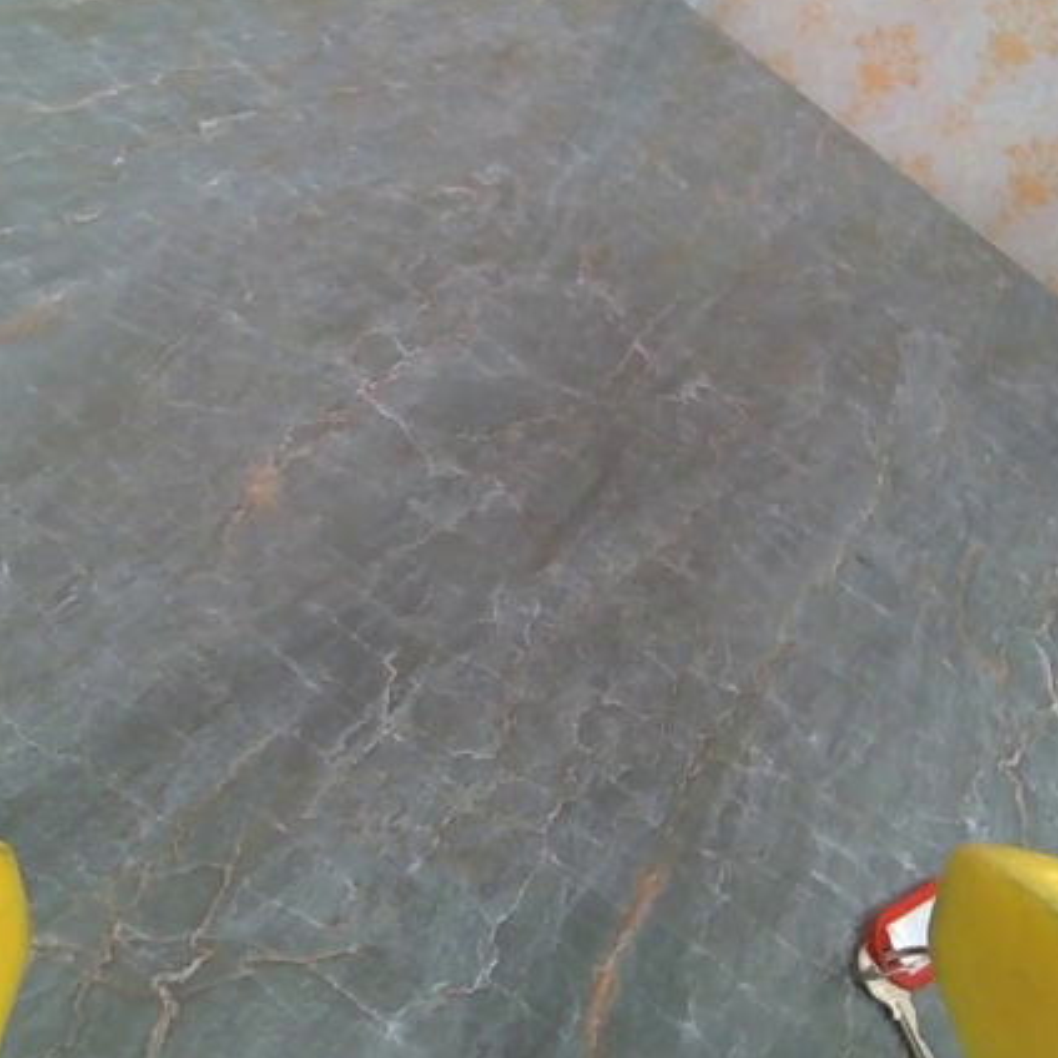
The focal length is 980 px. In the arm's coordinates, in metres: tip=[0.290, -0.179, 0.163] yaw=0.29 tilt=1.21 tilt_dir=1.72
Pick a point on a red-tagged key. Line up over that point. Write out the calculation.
Red-tagged key: pixel (902, 929)
Spot straight below the gripper: below the image
Error right in the image ≈ 0.185 m
Error up in the image ≈ 0.067 m
Image right, in the arm's axes = (cos(yaw), sin(yaw)) = (cos(0.29), sin(0.29)) = (0.958, 0.286)
Image up, in the arm's axes = (-sin(yaw), cos(yaw)) = (-0.286, 0.958)
Move = error right · image right + error up · image up = 0.185 · (0.958, 0.286) + 0.067 · (-0.286, 0.958) = (0.158, 0.117) m
Target = tip + move = (0.290, -0.179) + (0.158, 0.117) = (0.448, -0.062) m
Length of the move = √(0.158² + 0.117²) = 0.197 m
Already lined up (within 0.02 m)? 0.197 ≥ 0.02, so no
